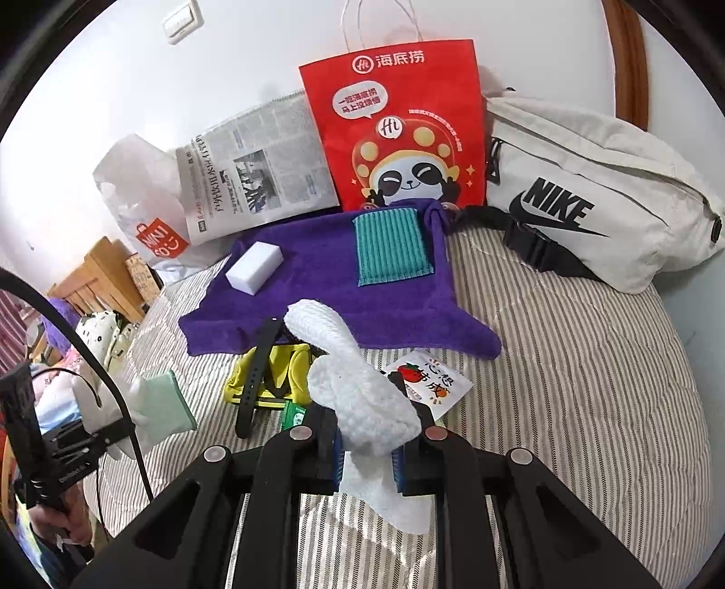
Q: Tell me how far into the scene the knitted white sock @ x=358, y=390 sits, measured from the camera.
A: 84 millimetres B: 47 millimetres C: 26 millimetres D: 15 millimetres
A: A
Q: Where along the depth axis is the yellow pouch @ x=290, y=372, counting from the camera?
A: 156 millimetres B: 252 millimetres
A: B
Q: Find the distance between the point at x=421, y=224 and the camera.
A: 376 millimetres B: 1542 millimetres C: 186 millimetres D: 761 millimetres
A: A
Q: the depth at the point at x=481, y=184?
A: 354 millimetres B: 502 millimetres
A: A
